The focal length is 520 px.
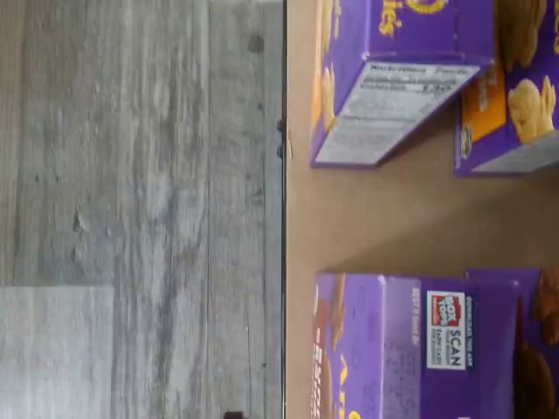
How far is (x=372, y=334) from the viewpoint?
186 millimetres

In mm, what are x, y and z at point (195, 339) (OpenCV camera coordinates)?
(-75, 98, 431)

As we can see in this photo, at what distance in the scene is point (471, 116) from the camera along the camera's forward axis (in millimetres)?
354

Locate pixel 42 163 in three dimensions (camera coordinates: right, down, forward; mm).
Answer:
(-202, -46, 438)

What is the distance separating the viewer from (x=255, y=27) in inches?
18.15

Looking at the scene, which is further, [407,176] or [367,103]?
[407,176]

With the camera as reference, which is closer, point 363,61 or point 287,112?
point 363,61

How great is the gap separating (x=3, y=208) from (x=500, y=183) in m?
0.39

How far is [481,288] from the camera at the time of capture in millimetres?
176

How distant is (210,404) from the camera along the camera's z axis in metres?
0.43

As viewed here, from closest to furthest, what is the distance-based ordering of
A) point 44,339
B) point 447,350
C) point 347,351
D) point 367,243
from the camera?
point 447,350 < point 347,351 < point 367,243 < point 44,339

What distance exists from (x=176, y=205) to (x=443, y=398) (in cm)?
31.4

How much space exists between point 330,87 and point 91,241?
0.863 ft

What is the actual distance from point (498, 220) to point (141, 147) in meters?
0.29

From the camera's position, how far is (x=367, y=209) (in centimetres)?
37.8

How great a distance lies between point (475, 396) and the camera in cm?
17.0

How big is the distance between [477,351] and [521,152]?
17.2cm

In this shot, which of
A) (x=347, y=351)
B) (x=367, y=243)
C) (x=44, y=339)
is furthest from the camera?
(x=44, y=339)

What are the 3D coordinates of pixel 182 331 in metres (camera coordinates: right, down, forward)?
(-0.086, 0.091, 0.430)

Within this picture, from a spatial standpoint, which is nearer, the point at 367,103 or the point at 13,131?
the point at 367,103

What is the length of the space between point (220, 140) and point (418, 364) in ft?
1.04

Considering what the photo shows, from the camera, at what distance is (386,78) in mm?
203

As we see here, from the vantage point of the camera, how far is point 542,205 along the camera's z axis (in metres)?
0.38
